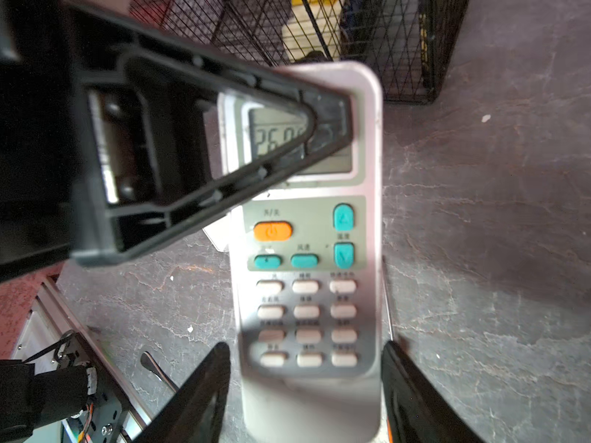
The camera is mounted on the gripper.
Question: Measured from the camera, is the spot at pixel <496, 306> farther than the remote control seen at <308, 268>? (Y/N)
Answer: Y

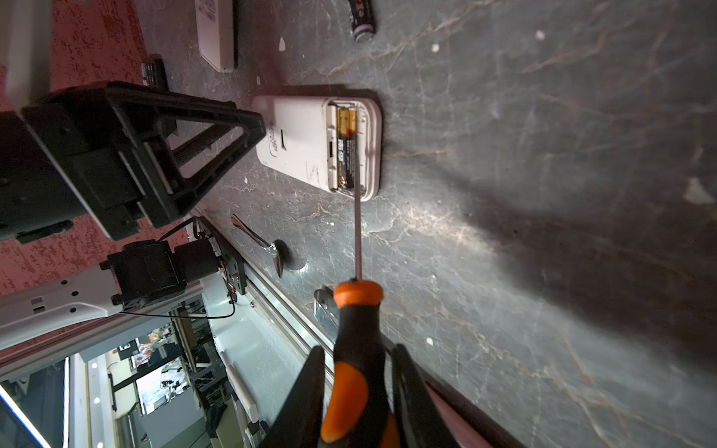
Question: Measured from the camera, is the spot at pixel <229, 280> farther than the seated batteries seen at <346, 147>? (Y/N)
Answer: Y

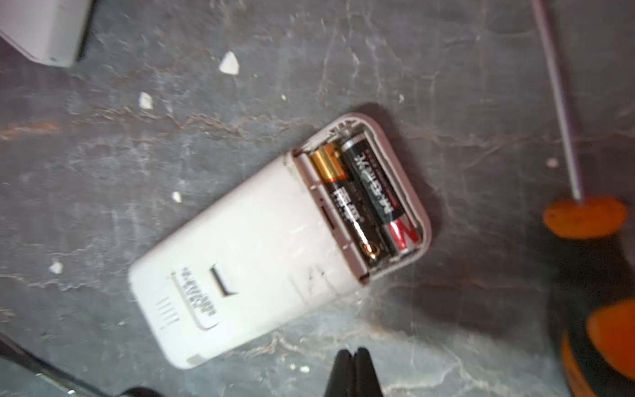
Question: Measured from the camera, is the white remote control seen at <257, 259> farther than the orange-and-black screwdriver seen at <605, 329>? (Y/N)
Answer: Y

